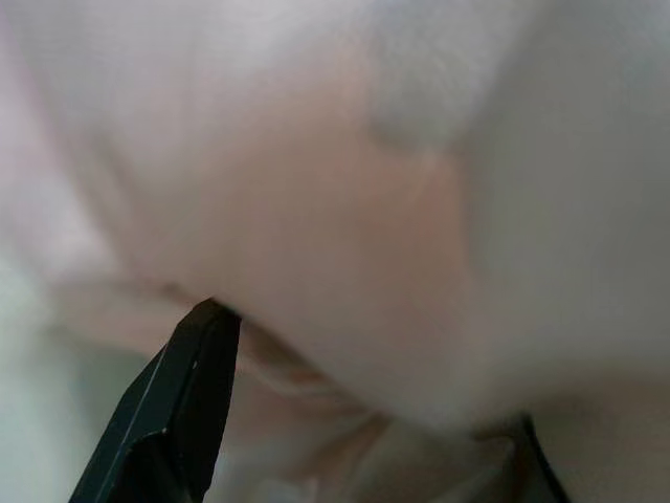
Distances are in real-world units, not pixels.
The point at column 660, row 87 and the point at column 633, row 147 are 1.4 cm apart.
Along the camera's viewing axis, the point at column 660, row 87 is 9.6 cm out.
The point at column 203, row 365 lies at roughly 8.3 cm from the camera.
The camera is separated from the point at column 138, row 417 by 6.9 cm.
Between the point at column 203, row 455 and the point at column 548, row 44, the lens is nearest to the point at column 203, row 455.
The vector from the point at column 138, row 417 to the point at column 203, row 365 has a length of 1.6 cm.
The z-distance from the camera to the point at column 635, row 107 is 10.1 cm.
